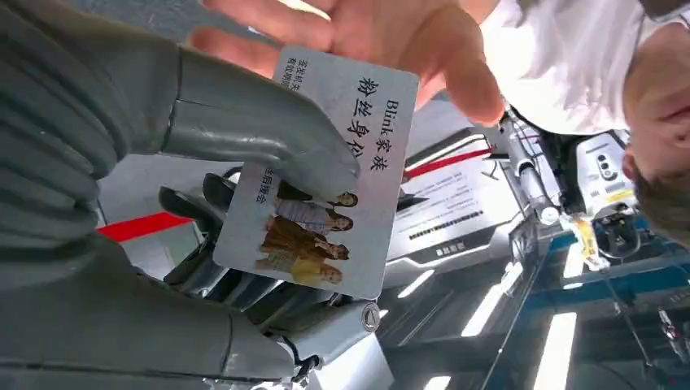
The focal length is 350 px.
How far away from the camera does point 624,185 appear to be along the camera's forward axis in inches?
67.96
